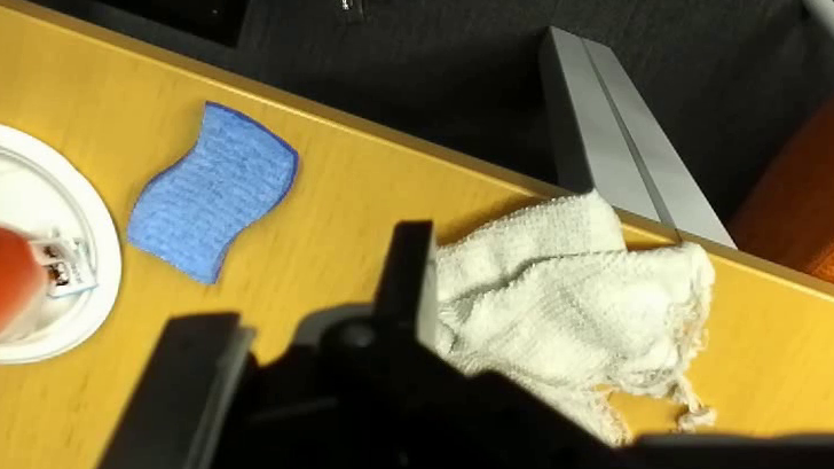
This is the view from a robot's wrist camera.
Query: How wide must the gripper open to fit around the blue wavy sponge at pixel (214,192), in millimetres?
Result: Something like 60 millimetres.
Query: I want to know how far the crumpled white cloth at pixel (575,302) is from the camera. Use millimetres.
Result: About 540 millimetres from the camera.
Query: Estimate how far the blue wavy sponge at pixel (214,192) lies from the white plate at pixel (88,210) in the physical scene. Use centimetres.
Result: I get 8.7 centimetres.
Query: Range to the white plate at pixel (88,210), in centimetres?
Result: The camera is 54.7 centimetres from the white plate at pixel (88,210).
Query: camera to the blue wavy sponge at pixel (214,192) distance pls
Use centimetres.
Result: Maybe 53.6 centimetres.
